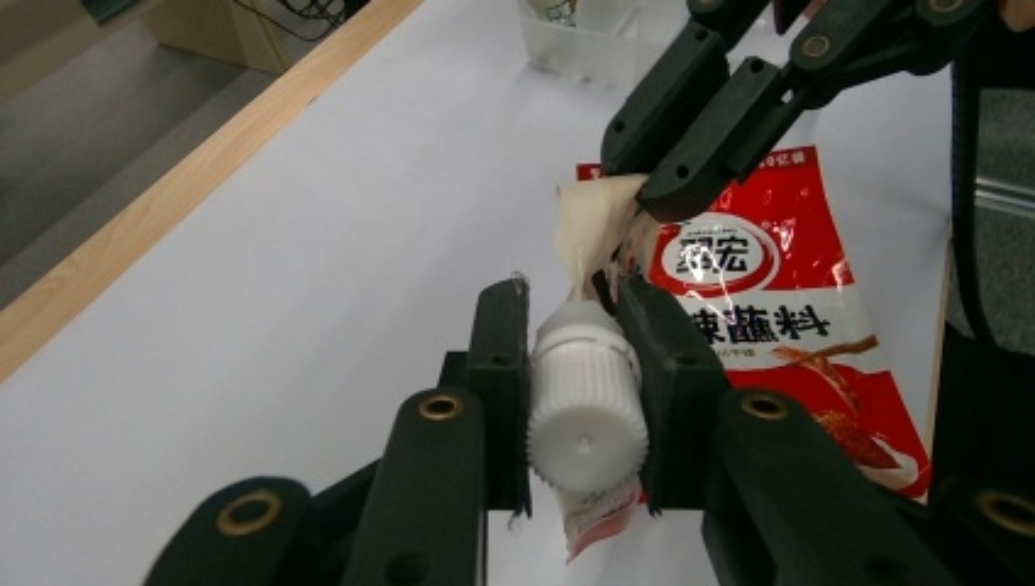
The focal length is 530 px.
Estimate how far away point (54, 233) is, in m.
1.298
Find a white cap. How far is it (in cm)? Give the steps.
Position in the image: (587, 430)
Edges: (533, 396), (638, 396)
Size in the image = 638 − 533 = 105 px
Physical size ≈ 1.6 cm
Distance = focal length × physical size / size in the image = 530 × 1.6 / 105 = 8.1 cm
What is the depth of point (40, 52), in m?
1.102
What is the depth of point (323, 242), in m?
0.375
